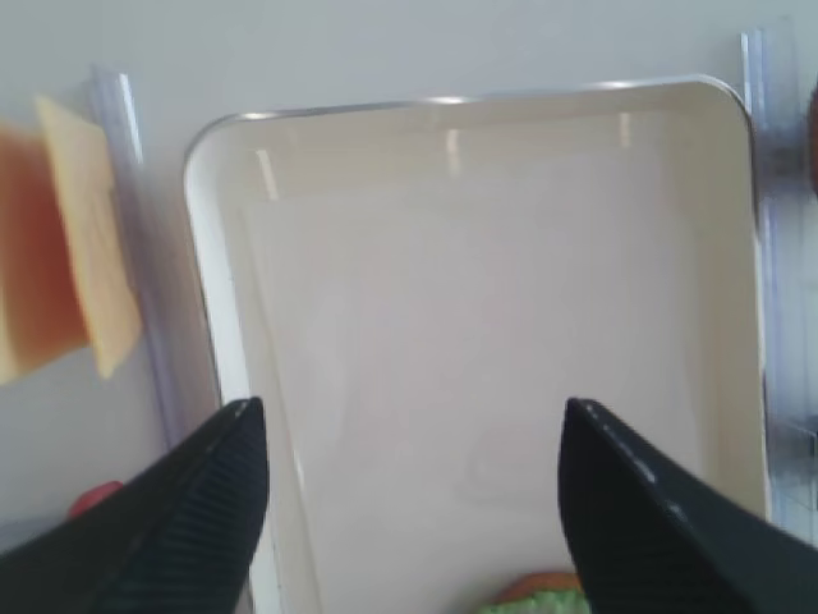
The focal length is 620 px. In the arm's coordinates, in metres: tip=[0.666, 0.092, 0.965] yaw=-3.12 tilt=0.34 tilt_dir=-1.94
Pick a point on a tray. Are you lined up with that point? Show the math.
Tray: pixel (432, 269)
Where the gripper would land: (358, 319)
Offset right in the picture ≈ 0.036 m
Offset up in the picture ≈ 0.023 m
Picture right, in the arm's axes = (cos(yaw), sin(yaw)) = (cos(-3.12), sin(-3.12)) = (-1.000, -0.022)
Picture up, in the arm's axes = (-sin(yaw), cos(yaw)) = (0.022, -1.000)
Move = offset right × picture right + offset up × picture up = 0.036 × (-1.000, -0.022) + 0.023 × (0.022, -1.000) = (-0.035, -0.024) m
New position = tip + move = (0.666, 0.092) + (-0.035, -0.024) = (0.631, 0.068) m
Distance to move = √((-0.035)² + (-0.024)²) = 0.042 m
Lined up (within 0.02 m)? 0.042 ≥ 0.02, so no
